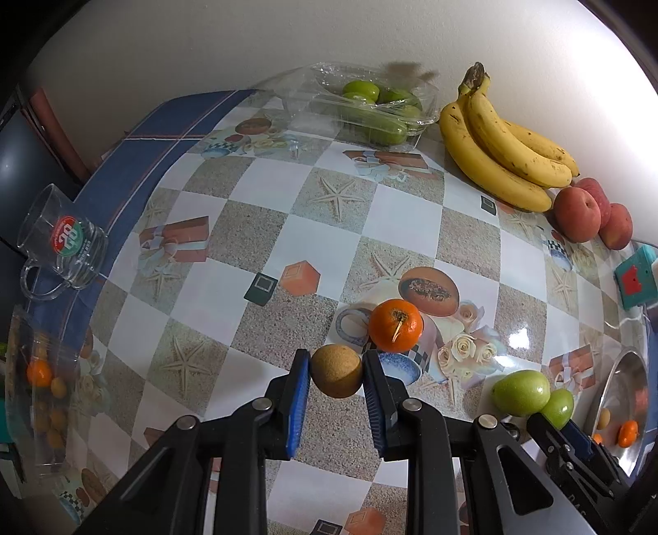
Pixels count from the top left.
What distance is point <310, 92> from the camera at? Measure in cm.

23.2 centimeters

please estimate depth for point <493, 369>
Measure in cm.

17.2 centimeters

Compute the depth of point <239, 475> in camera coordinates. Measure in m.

0.046 meters

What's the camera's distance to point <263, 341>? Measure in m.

0.181 meters

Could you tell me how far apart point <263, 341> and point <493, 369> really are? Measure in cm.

18.7 centimeters

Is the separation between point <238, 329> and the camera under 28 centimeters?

Yes

